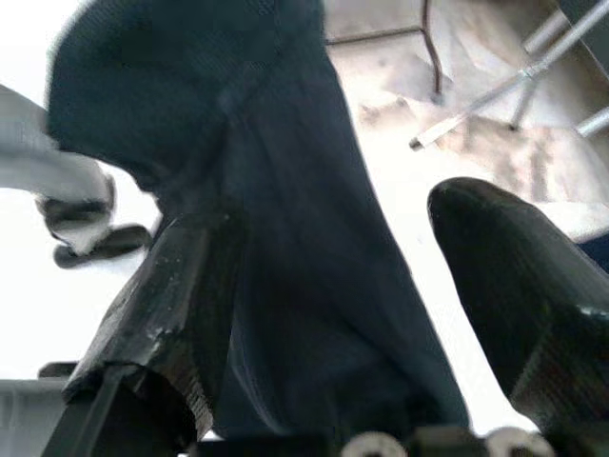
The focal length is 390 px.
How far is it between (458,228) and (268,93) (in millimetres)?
63

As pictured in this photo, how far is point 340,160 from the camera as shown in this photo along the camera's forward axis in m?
0.106

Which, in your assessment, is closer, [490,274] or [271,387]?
[490,274]

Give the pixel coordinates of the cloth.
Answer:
[286,239]

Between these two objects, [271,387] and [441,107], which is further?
[441,107]

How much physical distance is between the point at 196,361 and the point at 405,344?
61 mm

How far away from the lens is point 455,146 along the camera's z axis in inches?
43.75

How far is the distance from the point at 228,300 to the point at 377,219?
0.172 ft

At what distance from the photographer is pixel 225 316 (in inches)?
2.74

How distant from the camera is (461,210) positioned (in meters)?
0.086

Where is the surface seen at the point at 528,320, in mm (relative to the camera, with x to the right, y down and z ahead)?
(36, 16, 63)

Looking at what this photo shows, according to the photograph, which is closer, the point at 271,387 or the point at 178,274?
the point at 178,274

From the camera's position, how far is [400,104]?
1.109m

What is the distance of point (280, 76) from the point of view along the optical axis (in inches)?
4.05

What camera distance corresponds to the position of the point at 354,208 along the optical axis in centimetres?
10.7

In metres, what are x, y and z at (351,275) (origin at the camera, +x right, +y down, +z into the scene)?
(0.013, 0.015, 0.109)

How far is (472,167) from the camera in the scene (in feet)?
3.618
